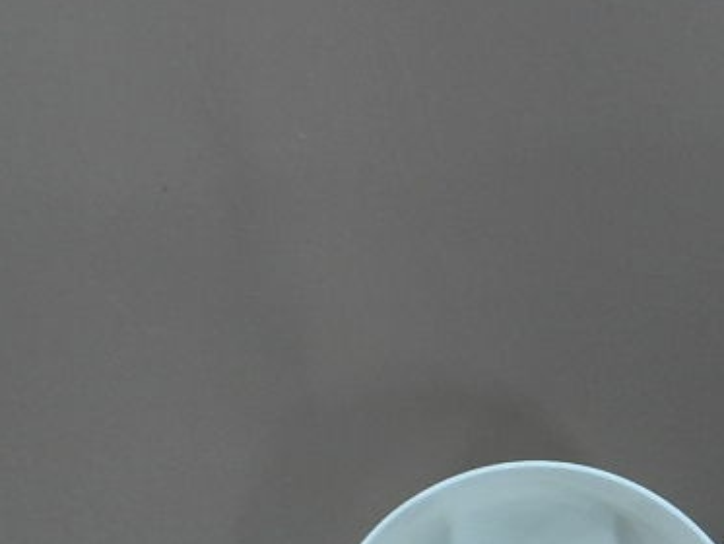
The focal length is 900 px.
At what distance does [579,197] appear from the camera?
284 mm

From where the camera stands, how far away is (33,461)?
11.76 inches

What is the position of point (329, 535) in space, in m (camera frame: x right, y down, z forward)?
(-0.010, 0.083, 0.285)

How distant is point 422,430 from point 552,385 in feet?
0.143

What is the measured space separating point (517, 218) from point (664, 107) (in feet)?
0.193

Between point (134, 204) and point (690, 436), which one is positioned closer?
point (690, 436)

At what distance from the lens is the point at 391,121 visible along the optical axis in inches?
11.56

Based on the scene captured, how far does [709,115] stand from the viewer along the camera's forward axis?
0.921ft

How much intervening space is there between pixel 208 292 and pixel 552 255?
111mm

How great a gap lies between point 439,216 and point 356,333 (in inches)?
1.80

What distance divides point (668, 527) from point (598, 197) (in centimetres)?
10.4

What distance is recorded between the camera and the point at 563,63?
28.8 cm

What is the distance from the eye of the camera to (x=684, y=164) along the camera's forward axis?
0.280 meters

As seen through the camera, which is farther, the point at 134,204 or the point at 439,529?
the point at 134,204

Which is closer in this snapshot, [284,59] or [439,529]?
[439,529]

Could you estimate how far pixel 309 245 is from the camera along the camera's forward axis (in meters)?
0.293

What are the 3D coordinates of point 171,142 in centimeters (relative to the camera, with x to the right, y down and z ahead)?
(-6.1, -4.2, 30.2)

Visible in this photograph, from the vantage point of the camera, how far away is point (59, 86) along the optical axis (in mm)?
308

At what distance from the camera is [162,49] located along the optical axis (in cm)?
30.5

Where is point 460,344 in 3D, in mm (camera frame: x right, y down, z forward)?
(31, 23, 284)

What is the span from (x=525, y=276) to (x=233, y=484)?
114 mm
